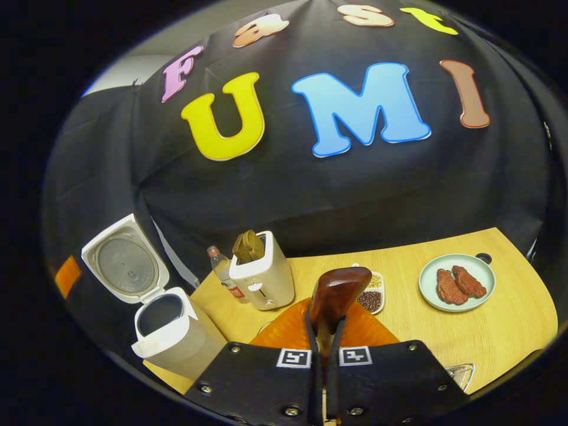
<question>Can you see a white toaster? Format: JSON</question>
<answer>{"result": true}</answer>
